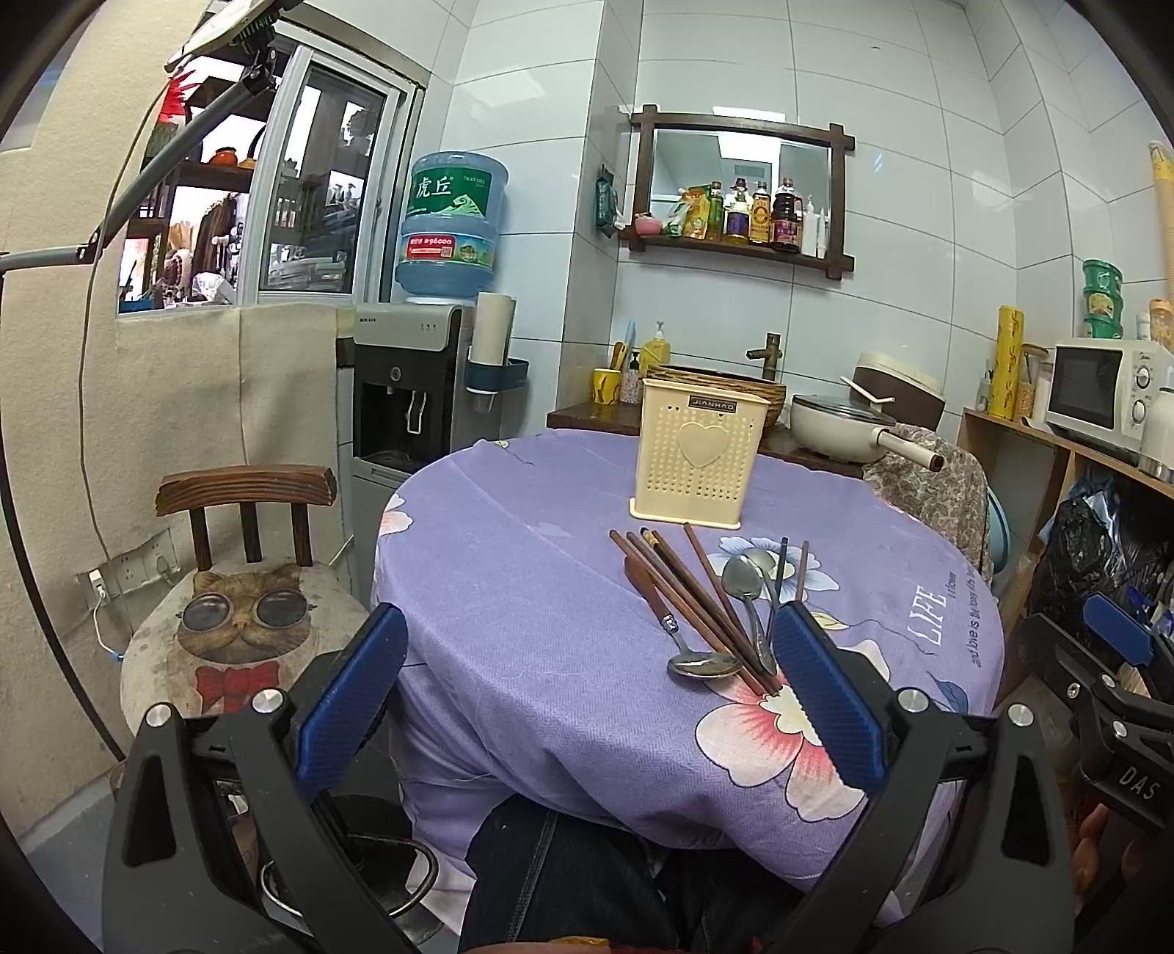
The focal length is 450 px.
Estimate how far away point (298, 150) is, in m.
0.77
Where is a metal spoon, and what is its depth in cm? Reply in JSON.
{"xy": [739, 577], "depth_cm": 38.0}
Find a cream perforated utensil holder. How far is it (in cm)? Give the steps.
Position in the image: (698, 435)
Edges: (639, 448), (754, 462)
Apparent size = √((754 - 639)² + (462 - 448)²) = 116 px
Real size ≈ 13.4 cm
Distance from the camera = focal length · real size / apparent size = 450 · 13.4 / 116 = 52.0 cm
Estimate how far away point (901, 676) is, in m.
0.24
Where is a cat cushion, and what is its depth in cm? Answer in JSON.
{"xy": [234, 630], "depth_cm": 34.8}
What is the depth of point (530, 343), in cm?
118.1
